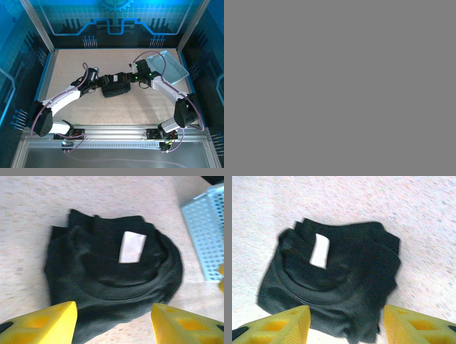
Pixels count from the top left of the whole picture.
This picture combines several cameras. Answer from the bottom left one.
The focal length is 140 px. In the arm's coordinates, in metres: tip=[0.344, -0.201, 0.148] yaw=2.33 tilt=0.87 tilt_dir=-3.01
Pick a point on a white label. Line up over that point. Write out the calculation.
White label: pixel (132, 247)
Going straight down, the gripper lands at: (73, 299)
Error right in the image ≈ 0.079 m
Error up in the image ≈ 0.073 m
Image right, in the arm's axes = (cos(yaw), sin(yaw)) = (cos(2.33), sin(2.33)) = (-0.688, 0.725)
Image up, in the arm's axes = (-sin(yaw), cos(yaw)) = (-0.725, -0.688)
Move = error right * image right + error up * image up = 0.079 * (-0.688, 0.725) + 0.073 * (-0.725, -0.688) = (-0.107, 0.007) m
New position = tip + move = (0.344, -0.201) + (-0.107, 0.007) = (0.237, -0.194) m
Distance to move = sqrt((-0.107)^2 + 0.007^2) = 0.107 m
Lined up before moving (within 0.02 m)? 0.107 >= 0.02, so no
